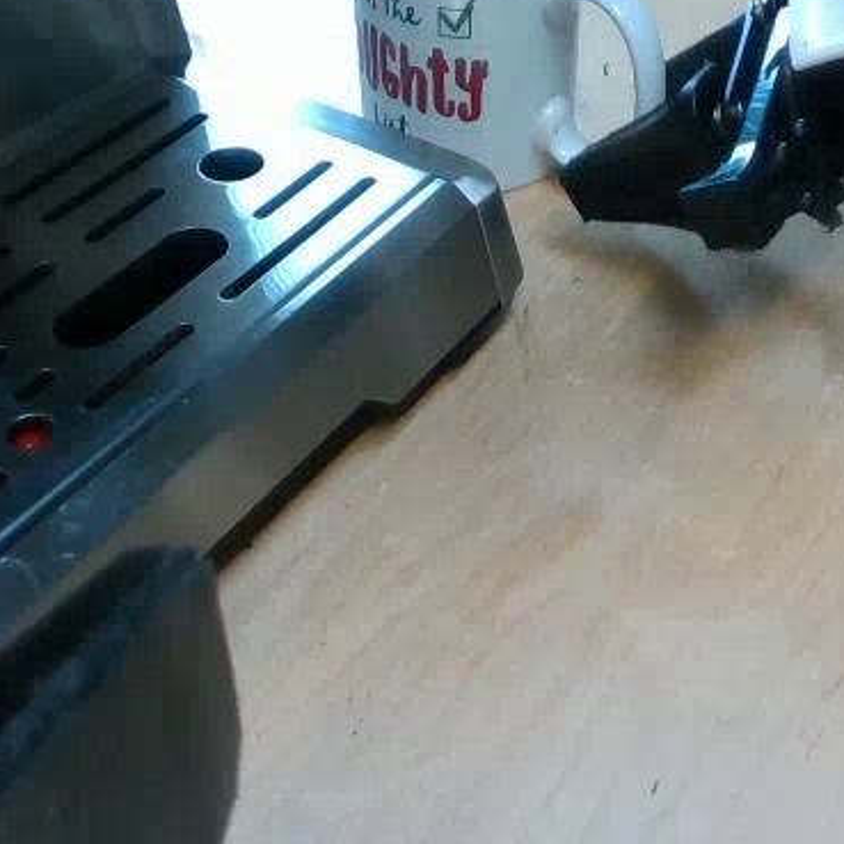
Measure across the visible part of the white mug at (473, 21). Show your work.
True size ≈ 10.2 cm
Edges: (357, 30), (646, 8)
Size in the image = sqrt((646 - 357)^2 + (30 - 8)^2) = 290 px
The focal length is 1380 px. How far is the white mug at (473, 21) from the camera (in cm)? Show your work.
Depth = focal length * true size / size in the image = 1380 * 10.2 / 290 = 48.5 cm
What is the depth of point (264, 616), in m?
0.35
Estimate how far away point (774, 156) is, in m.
0.39
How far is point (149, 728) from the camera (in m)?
0.10
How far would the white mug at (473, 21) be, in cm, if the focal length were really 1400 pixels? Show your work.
Depth = focal length * true size / size in the image = 1400 * 10.2 / 290 = 49.2 cm
